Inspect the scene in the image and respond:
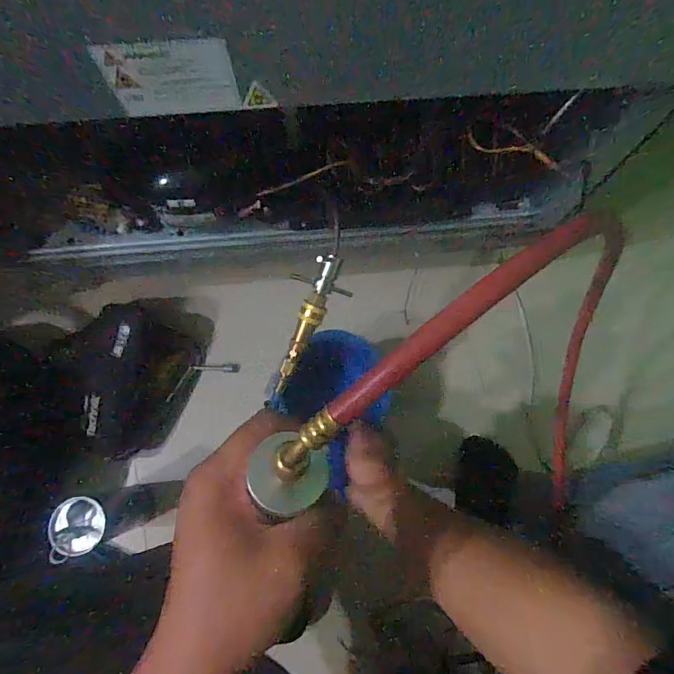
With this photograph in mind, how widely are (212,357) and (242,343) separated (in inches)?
2.20

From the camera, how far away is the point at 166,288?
0.645m

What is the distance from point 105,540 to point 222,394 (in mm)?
280

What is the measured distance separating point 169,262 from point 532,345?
23.89 inches

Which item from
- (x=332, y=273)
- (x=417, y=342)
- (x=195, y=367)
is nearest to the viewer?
(x=417, y=342)

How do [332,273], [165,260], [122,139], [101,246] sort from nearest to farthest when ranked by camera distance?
[332,273]
[122,139]
[101,246]
[165,260]

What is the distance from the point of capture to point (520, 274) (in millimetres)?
152

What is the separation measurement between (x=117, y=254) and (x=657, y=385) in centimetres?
90.8

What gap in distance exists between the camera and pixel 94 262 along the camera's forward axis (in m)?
0.565

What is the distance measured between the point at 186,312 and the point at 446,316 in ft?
1.949

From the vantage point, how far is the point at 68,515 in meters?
0.506

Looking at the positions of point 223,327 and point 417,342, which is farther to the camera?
point 223,327

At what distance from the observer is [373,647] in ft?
1.120

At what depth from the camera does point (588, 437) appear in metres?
0.657

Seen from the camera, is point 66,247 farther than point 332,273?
Yes

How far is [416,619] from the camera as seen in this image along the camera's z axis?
1.160ft

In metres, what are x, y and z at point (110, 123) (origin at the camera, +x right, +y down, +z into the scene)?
(-0.259, -0.244, 0.477)

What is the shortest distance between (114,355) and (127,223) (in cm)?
19.6

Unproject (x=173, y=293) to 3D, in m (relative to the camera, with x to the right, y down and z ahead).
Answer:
(-0.259, -0.069, 0.653)

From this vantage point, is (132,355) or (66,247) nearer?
(66,247)

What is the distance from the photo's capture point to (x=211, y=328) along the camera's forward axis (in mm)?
699

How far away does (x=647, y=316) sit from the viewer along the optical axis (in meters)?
0.725

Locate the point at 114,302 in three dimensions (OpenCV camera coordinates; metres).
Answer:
(-0.323, -0.051, 0.599)
